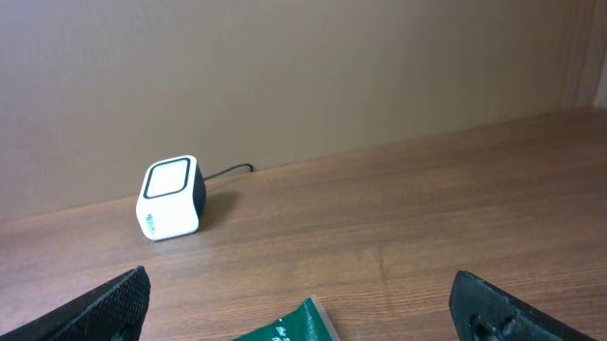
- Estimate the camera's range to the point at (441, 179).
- Around 46.5 centimetres.
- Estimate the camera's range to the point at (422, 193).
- Around 44.5 centimetres.
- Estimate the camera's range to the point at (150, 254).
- Around 44.8 centimetres.
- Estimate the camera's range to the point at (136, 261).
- Around 44.1 centimetres.
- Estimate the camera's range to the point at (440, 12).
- Around 51.1 centimetres.
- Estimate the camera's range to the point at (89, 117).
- Around 58.2 centimetres.
